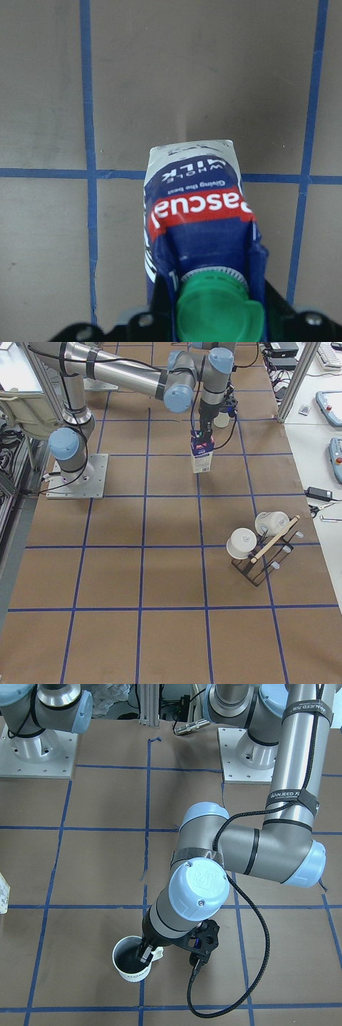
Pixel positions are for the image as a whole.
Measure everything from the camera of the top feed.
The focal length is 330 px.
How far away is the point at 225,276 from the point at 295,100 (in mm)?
272

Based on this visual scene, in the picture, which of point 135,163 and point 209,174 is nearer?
point 209,174

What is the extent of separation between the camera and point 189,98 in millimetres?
347

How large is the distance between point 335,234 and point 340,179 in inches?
2.62

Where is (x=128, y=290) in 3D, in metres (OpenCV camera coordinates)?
(-0.051, 0.143, 0.399)

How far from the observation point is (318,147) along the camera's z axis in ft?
1.17

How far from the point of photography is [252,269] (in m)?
0.13

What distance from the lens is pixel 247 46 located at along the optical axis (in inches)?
13.18

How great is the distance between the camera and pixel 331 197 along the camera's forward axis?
1.214 ft

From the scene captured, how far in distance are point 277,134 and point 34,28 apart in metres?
0.27

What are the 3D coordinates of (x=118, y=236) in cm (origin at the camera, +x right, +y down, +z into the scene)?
(-6.0, 7.6, 38.3)

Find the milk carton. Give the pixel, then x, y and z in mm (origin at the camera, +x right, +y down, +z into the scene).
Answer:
(196, 207), at (11, 16, 141)

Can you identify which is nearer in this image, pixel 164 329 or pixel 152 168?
pixel 164 329

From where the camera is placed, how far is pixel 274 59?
0.34 meters

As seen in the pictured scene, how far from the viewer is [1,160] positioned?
0.36 metres

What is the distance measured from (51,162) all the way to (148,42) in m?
0.16

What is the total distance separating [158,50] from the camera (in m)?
0.34

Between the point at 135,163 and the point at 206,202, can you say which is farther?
the point at 135,163
